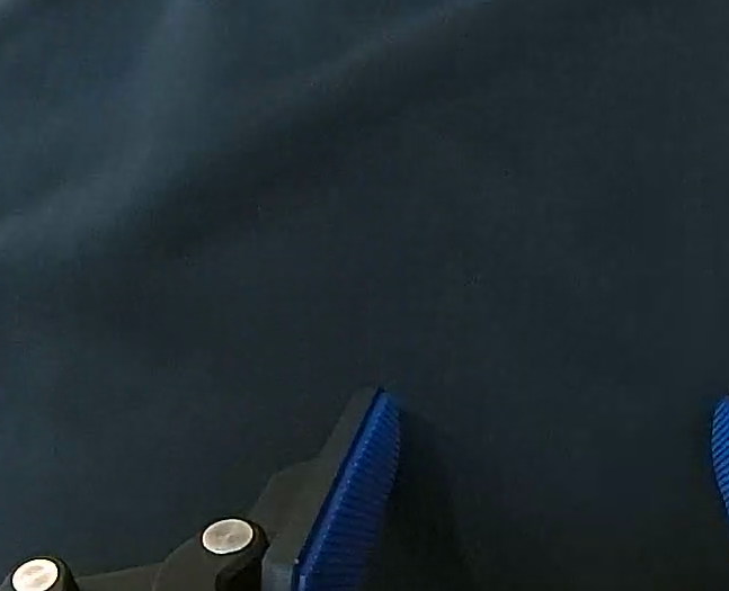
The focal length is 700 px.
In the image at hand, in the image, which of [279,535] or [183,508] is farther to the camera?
[183,508]

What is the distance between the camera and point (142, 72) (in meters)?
0.199

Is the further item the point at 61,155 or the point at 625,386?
the point at 61,155

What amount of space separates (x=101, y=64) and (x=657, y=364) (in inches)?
7.25

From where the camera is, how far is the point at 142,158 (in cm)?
18.2

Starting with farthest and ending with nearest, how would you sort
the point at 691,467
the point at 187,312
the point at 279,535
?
the point at 187,312 > the point at 691,467 > the point at 279,535

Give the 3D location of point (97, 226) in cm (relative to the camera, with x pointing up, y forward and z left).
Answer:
(1.6, 17.9, 7.2)

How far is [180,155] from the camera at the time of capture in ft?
0.575

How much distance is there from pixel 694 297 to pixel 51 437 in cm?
15.6

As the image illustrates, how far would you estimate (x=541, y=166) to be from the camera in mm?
147

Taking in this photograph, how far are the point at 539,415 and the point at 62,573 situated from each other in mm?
90

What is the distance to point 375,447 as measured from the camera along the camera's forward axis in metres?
0.111

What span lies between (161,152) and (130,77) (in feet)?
0.130

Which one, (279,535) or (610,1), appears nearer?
(279,535)

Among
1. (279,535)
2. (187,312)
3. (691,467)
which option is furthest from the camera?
(187,312)

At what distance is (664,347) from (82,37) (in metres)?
0.203

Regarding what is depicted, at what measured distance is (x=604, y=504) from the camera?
123mm

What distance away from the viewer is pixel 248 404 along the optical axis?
0.153 metres

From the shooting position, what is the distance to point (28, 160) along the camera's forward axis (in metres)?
0.205

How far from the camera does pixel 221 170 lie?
0.561 ft

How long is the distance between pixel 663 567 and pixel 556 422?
35 millimetres

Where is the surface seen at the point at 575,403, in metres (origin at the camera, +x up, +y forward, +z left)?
(-0.021, 0.130, -0.039)

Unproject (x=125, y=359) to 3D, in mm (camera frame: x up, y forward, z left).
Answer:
(-16, 167, 59)
